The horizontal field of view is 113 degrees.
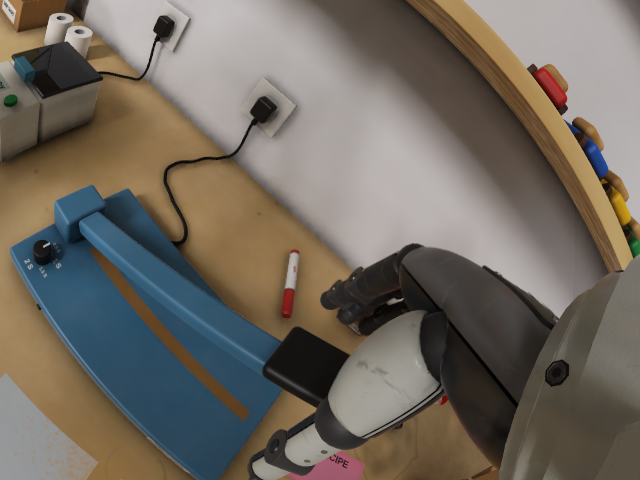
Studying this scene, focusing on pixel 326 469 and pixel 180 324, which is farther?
pixel 326 469

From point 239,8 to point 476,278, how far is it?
60.3 centimetres

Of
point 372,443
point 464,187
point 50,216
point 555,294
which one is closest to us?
point 50,216

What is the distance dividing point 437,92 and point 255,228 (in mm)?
387

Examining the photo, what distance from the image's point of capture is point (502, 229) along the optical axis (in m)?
0.530

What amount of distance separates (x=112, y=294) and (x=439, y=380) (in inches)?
14.68

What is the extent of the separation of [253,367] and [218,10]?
0.590 m

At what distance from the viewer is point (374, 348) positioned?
3.03 inches

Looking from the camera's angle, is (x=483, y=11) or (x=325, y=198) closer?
(x=483, y=11)

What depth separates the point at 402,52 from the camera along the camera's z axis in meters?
0.435

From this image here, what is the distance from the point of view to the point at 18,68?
0.907 ft

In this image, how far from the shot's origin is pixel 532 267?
544 mm

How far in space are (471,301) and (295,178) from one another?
575 millimetres

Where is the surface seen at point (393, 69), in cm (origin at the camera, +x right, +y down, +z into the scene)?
(11.6, -26.8, 45.4)

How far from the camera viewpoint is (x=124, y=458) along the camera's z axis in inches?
9.92

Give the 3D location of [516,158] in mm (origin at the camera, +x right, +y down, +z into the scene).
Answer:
(324, -134, 457)

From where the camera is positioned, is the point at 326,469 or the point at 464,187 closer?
the point at 326,469

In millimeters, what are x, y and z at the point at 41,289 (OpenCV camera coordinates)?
(-309, 55, 265)

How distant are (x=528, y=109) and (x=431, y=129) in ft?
0.814

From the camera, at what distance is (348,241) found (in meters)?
0.660

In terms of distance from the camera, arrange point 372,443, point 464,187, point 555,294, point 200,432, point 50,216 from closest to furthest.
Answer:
1. point 200,432
2. point 50,216
3. point 372,443
4. point 464,187
5. point 555,294

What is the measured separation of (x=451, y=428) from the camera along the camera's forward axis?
0.601m

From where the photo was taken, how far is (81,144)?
16.41 inches
